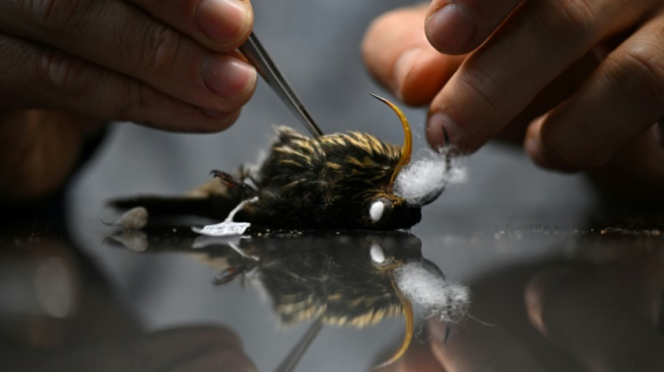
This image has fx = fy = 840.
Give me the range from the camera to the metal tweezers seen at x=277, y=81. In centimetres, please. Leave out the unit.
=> 24
